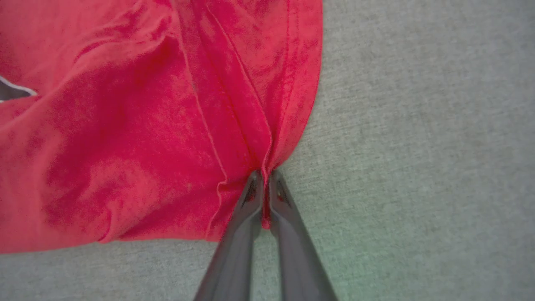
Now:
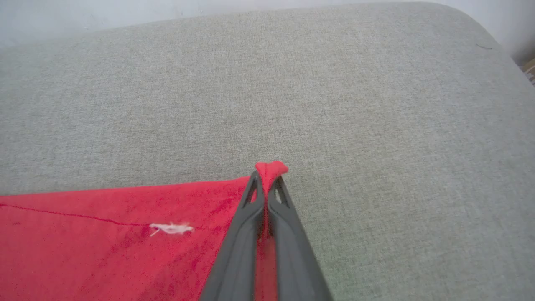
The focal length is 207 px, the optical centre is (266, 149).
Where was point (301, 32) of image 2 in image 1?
out of view
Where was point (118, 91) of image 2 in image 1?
out of view
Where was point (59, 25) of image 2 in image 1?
out of view
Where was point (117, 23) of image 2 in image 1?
out of view
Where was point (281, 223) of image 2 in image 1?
on the gripper
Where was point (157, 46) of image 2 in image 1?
out of view
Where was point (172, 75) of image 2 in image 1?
out of view
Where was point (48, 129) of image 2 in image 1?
out of view
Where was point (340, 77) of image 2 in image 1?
out of view
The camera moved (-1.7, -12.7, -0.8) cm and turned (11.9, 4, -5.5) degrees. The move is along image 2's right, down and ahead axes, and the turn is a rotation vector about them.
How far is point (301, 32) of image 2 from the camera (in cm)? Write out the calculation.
Same point in image 1: out of view, so can't triangulate
Estimated depth ≈ 23.3 cm
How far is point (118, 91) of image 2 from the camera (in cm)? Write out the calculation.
Same point in image 1: out of view, so can't triangulate
Estimated depth ≈ 19.0 cm
